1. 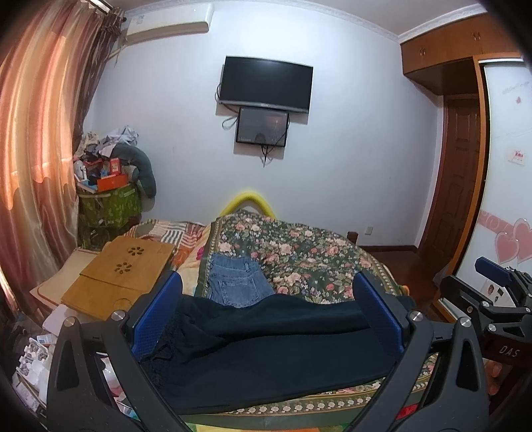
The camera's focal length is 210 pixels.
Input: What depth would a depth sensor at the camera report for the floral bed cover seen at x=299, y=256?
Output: 0.831 meters
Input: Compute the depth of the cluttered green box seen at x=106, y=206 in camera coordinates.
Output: 1.168 meters
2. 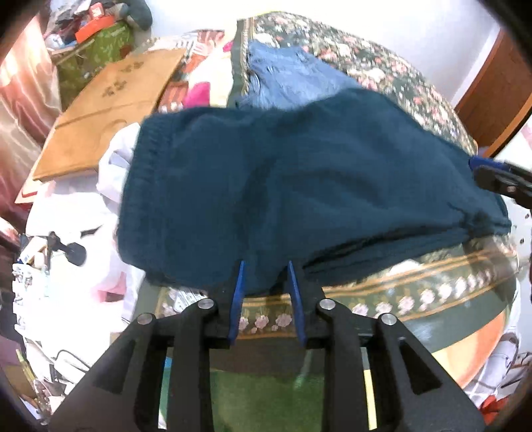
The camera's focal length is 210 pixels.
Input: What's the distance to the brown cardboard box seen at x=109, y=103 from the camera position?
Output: 0.313 meters
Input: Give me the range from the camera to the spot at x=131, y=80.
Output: 0.359 meters
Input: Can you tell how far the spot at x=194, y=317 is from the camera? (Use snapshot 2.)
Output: 0.067 meters
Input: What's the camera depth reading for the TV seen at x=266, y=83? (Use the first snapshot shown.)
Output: 1.378 meters
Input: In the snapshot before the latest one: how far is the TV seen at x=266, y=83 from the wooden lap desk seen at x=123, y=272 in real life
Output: 1.568 meters
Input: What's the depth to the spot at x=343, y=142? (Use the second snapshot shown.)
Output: 0.185 meters
